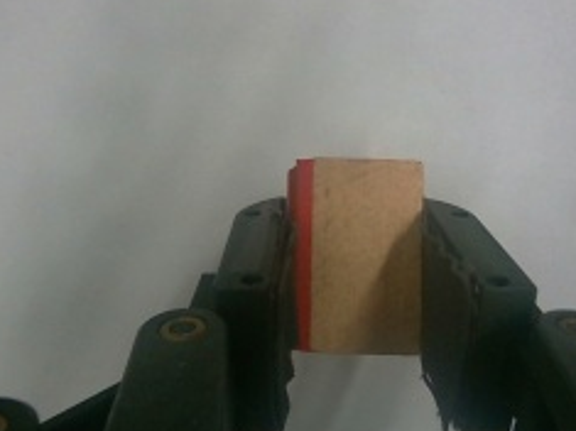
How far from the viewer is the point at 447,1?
0.14m

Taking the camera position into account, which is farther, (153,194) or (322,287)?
(153,194)

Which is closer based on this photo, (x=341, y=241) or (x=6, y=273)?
(x=341, y=241)

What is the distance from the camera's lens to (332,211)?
0.294 feet

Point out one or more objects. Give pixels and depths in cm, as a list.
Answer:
- small wooden block (359, 255): 8.9 cm

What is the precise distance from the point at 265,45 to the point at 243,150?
3.0 centimetres

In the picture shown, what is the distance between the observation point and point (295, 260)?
9.0cm

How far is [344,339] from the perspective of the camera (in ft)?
0.29

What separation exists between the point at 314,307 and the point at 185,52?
0.291 ft

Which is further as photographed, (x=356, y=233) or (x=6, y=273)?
(x=6, y=273)

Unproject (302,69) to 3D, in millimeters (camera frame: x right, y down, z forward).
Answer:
(4, -39, 143)

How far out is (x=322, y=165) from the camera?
0.09 m

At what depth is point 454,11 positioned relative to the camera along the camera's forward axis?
0.14m

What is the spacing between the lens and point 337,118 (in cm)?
14.0

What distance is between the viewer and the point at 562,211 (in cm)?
13.2

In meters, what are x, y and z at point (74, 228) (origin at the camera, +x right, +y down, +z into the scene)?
(-0.057, 0.004, 0.142)

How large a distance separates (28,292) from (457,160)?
117 mm

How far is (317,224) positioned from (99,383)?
0.267 ft
